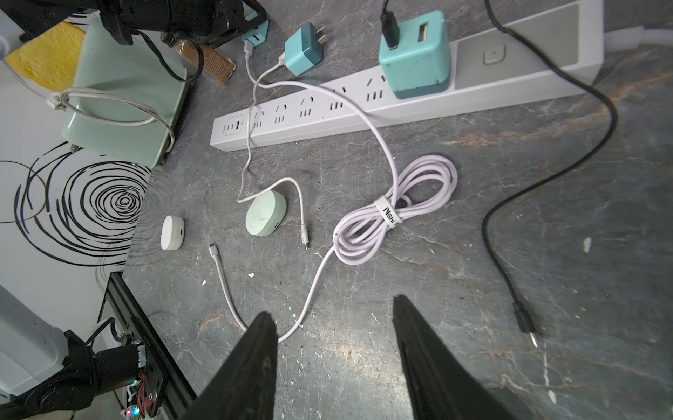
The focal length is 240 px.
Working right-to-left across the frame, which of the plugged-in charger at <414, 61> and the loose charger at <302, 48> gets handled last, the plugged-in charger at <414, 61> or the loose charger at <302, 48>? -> the loose charger
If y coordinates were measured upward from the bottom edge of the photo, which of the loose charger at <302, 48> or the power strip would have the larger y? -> the loose charger
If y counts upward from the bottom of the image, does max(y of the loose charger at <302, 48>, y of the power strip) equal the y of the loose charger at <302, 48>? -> yes
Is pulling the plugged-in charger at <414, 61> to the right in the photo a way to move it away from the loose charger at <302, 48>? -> yes
